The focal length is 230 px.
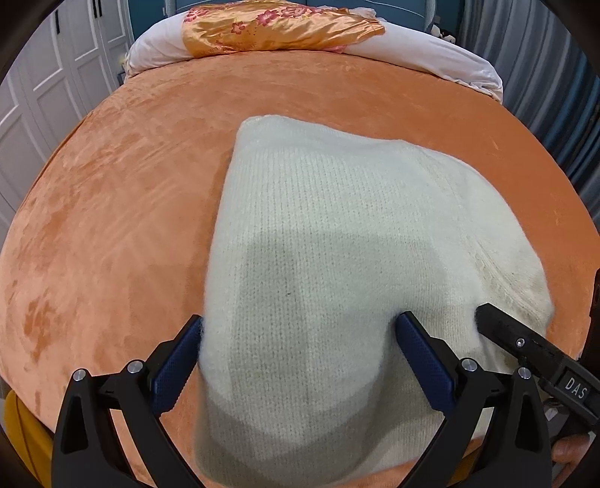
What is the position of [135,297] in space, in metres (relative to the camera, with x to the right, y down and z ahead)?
(-0.132, 0.036, 0.147)

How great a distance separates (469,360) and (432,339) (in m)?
0.02

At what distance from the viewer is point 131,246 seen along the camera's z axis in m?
0.17

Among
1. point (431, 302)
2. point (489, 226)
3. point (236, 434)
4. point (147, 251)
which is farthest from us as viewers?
point (147, 251)

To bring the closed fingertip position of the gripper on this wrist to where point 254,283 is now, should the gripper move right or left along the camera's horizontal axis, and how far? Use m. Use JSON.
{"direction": "left", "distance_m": 0.021}

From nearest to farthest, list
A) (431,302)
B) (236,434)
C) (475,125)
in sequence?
(236,434), (431,302), (475,125)

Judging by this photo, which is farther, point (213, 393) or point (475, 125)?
point (475, 125)

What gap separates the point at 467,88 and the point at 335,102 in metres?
0.82

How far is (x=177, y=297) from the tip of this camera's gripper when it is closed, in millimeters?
92

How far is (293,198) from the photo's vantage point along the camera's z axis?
119mm

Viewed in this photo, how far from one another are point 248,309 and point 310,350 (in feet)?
0.10

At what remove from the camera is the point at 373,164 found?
138mm

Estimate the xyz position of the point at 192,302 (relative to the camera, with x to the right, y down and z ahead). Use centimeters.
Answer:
(-7.7, 3.6, 14.9)

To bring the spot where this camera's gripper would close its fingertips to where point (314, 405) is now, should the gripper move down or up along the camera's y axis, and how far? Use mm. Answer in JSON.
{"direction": "down", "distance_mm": 30}

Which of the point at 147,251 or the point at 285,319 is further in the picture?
the point at 147,251

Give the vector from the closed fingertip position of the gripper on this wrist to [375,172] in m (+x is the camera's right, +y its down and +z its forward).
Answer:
(0.046, -0.085, 0.004)

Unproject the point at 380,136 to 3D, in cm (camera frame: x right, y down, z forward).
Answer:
(10.3, -15.0, 26.3)

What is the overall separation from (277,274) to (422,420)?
100 millimetres

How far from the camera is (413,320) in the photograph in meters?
0.09

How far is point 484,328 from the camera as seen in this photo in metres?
0.10

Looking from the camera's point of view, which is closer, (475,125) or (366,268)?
(366,268)

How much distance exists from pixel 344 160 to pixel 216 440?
0.556ft

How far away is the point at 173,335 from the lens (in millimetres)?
135

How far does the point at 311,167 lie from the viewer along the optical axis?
5.15 inches

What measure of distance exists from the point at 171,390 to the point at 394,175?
0.538 ft

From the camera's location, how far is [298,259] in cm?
10.6

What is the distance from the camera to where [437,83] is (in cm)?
50.7
